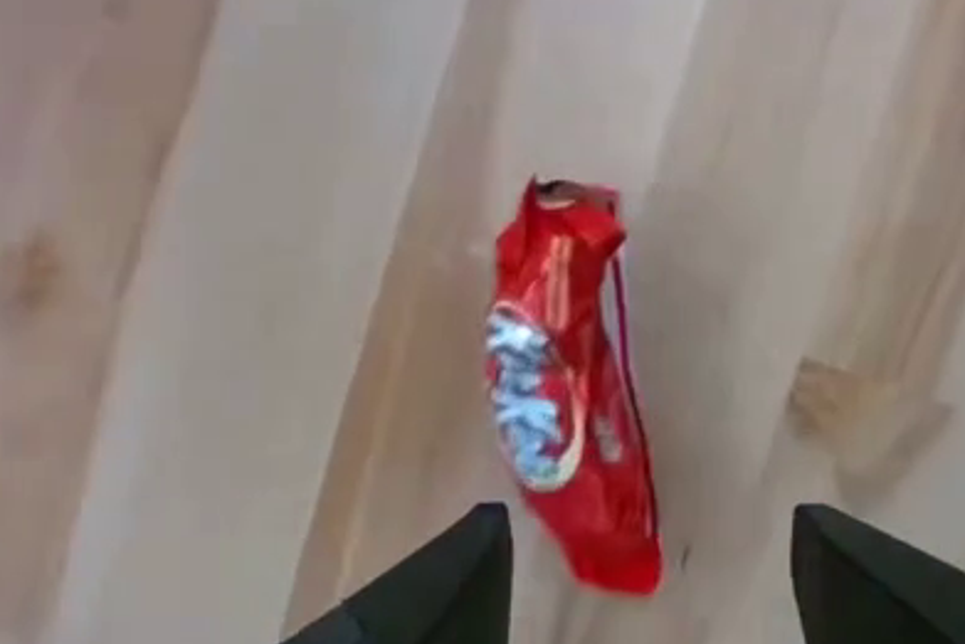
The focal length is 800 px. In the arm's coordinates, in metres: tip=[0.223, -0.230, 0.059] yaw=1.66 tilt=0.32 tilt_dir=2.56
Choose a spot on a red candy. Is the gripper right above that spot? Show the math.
Red candy: pixel (561, 391)
Spot straight below the gripper: (595, 480)
Offset right in the picture ≈ -0.007 m
Offset up in the picture ≈ 0.017 m
Picture right, in the arm's axes = (cos(yaw), sin(yaw)) = (cos(1.66), sin(1.66)) = (-0.089, 0.996)
Picture up, in the arm's axes = (-sin(yaw), cos(yaw)) = (-0.996, -0.089)
Move = offset right · picture right + offset up · picture up = -0.007 · (-0.089, 0.996) + 0.017 · (-0.996, -0.089) = (-0.016, -0.008) m
New position = tip + move = (0.223, -0.230) + (-0.016, -0.008) = (0.207, -0.238) m
Length of the move = √((-0.016)² + (-0.008)²) = 0.018 m
Lined up (within 0.02 m)? 0.018 < 0.02, so yes
